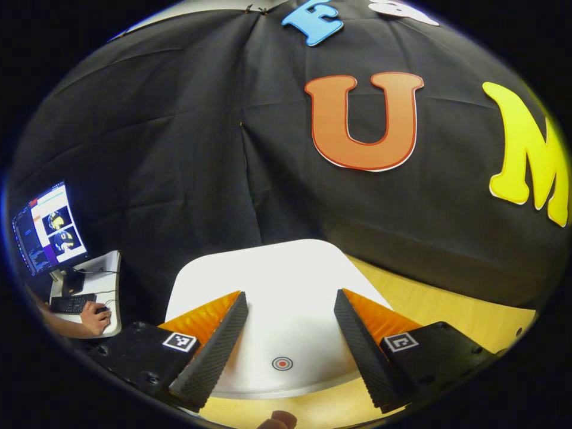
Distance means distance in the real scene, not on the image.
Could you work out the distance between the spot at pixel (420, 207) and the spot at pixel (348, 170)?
180 mm
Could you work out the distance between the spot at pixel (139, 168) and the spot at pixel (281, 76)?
591 mm
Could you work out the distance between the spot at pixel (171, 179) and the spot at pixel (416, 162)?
716 mm
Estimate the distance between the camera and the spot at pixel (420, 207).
315 mm
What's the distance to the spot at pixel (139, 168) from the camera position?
524 mm
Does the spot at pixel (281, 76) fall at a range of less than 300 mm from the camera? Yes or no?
No
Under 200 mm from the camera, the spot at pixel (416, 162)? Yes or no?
No
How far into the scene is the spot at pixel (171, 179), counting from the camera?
582 mm
